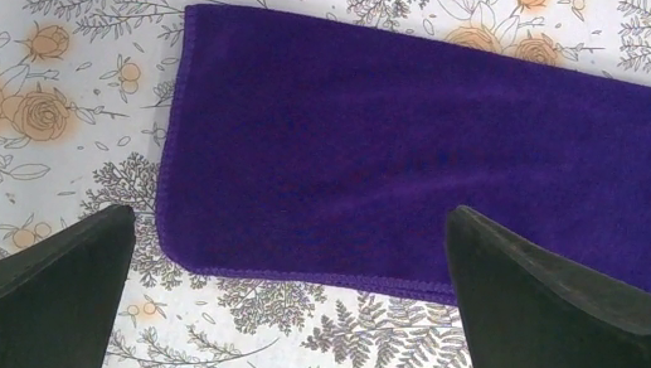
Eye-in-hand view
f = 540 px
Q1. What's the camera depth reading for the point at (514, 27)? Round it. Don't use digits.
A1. twelve inches

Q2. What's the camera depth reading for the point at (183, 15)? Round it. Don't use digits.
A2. eleven inches

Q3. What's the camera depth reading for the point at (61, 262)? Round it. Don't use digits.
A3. four inches

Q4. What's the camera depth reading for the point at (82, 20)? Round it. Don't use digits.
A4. eleven inches

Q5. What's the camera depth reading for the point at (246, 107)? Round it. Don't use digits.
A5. twelve inches

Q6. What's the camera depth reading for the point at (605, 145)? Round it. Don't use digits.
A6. thirteen inches

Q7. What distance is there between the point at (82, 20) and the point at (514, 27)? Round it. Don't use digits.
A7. ten inches

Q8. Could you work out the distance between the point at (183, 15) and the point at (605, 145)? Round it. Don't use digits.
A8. ten inches

